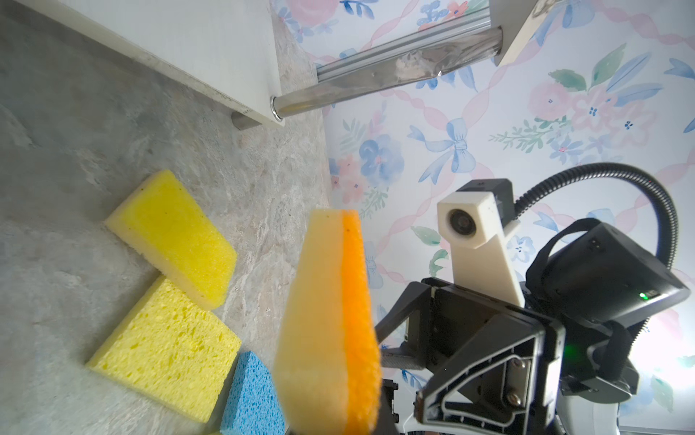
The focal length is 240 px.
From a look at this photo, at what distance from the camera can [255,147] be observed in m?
0.385

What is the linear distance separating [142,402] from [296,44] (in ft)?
2.201

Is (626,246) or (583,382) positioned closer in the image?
(626,246)

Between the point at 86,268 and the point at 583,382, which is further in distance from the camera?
the point at 583,382

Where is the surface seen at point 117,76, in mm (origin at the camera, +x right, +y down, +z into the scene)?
(-194, -119, 210)

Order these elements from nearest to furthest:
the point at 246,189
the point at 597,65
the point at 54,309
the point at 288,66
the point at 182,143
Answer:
the point at 54,309
the point at 182,143
the point at 246,189
the point at 288,66
the point at 597,65

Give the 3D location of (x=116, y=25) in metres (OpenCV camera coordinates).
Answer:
(-0.142, -0.117, 0.153)

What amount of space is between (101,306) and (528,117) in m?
0.854

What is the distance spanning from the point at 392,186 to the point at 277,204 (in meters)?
0.419

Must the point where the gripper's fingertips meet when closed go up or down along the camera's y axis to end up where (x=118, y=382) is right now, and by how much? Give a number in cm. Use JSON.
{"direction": "down", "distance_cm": 6.3}

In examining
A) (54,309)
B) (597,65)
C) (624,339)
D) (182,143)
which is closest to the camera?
(54,309)

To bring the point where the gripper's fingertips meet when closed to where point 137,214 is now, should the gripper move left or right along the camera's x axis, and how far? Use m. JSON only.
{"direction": "left", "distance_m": 0.155}

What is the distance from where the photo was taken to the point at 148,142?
0.229m

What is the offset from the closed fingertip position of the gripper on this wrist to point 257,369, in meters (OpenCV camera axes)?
(-0.105, 0.121, 0.211)

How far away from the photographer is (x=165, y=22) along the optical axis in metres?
0.187

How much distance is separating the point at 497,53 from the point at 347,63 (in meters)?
0.561

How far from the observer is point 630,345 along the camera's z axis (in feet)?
0.648

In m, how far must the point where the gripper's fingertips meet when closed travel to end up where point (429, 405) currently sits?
0.066

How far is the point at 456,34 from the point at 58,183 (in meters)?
0.816

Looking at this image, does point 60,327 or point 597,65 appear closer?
point 60,327

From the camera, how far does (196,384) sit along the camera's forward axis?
0.750 ft

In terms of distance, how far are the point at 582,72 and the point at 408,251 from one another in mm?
585

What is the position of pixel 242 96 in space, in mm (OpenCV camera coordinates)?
(-108, -130, 265)

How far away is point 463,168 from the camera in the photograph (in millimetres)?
678

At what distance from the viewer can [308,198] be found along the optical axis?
0.550 metres

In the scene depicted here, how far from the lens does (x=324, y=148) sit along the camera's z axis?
0.695 m

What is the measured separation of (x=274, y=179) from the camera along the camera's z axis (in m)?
0.429
